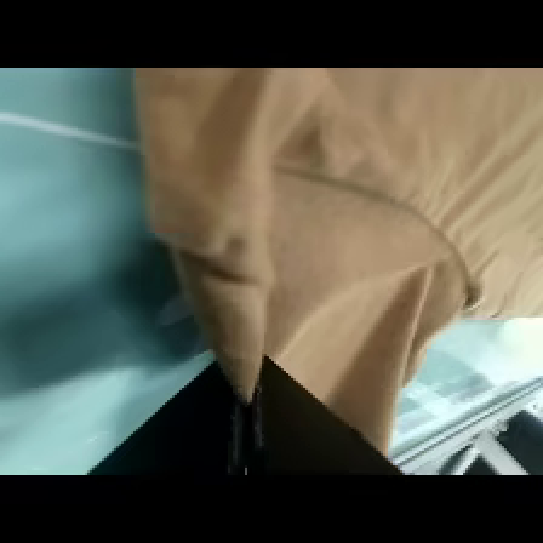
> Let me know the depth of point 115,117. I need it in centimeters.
about 10.7 centimeters
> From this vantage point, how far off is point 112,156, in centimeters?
about 11.2 centimeters
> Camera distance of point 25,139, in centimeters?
about 9.8 centimeters
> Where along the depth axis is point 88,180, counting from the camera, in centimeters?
about 11.1 centimeters
